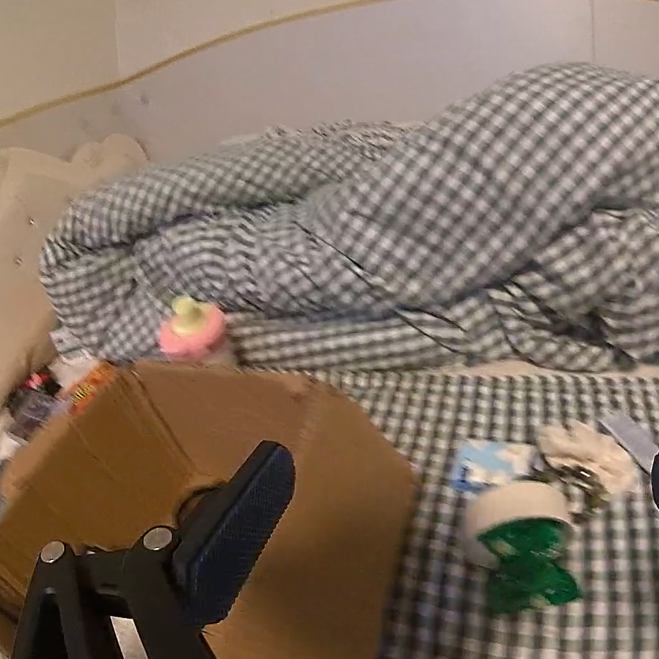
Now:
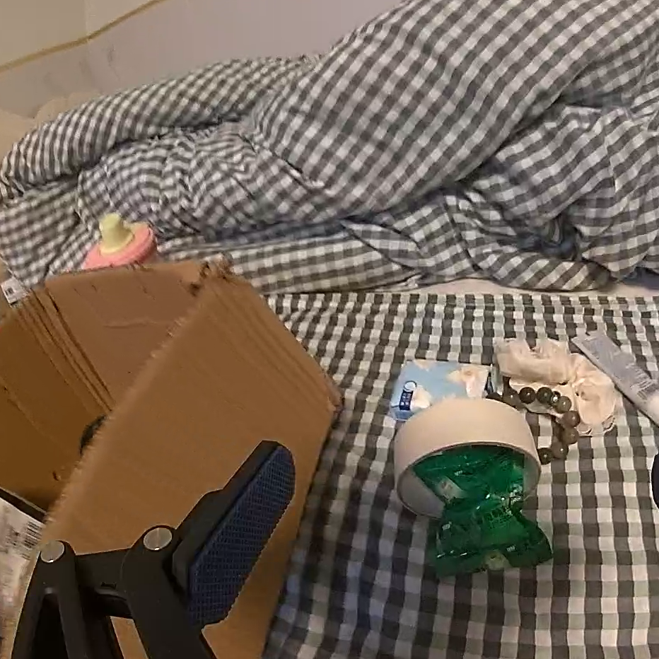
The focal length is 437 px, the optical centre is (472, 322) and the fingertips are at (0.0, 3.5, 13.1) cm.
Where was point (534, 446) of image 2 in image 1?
[568, 512]
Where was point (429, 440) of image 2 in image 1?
[491, 515]
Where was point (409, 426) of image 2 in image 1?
[474, 504]
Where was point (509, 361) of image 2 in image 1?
[548, 443]
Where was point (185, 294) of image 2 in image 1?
[289, 400]
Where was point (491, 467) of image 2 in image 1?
[535, 530]
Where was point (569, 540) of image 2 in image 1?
[595, 584]
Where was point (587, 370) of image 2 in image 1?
[611, 448]
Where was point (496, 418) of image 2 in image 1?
[543, 497]
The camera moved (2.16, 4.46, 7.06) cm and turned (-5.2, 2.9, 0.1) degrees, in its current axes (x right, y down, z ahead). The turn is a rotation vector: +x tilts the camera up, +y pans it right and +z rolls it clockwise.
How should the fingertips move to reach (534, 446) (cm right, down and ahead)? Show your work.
In image 1: (568, 512)
Lens distortion: too large to triangulate
Depth by eye ~ 23.4 cm
Right of the camera ~ 3.4 cm
Down from the camera ~ 6.9 cm
Offset = (right, down, depth) - fingertips = (3.4, 6.9, 23.4) - (0.0, 3.5, 13.1) = (3.4, 3.4, 10.3) cm
If I closed now, would that point be between the fingertips? no
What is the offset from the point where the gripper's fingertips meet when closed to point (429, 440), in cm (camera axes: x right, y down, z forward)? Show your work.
In image 1: (491, 515)
Lens distortion: too large to triangulate
Depth by eye ~ 21.6 cm
Right of the camera ~ -2.2 cm
Down from the camera ~ 6.0 cm
Offset = (right, down, depth) - fingertips = (-2.2, 6.0, 21.6) - (0.0, 3.5, 13.1) = (-2.2, 2.5, 8.5) cm
If I closed now, would that point be between the fingertips? no
